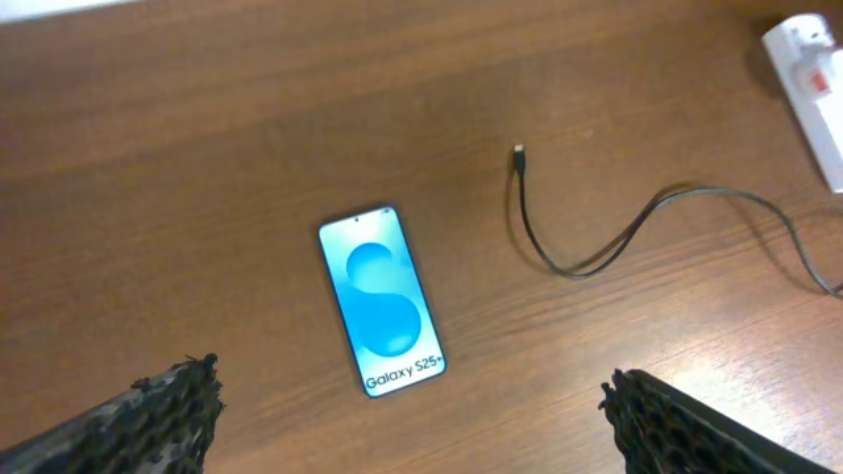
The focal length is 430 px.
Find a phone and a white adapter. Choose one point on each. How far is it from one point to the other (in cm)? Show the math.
Phone: pixel (397, 348), depth ≈ 37.6 cm
White adapter: pixel (806, 57), depth ≈ 47.8 cm
Difference in the image plane ≈ 54.6 cm
Depth difference = 47.8 - 37.6 = 10.2 cm
Total distance = √(difference in the image plane² + depth difference²) = √(54.6² + 10.2²) = 55.5 cm
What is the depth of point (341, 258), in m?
0.38
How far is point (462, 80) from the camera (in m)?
0.44
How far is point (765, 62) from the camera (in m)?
0.50
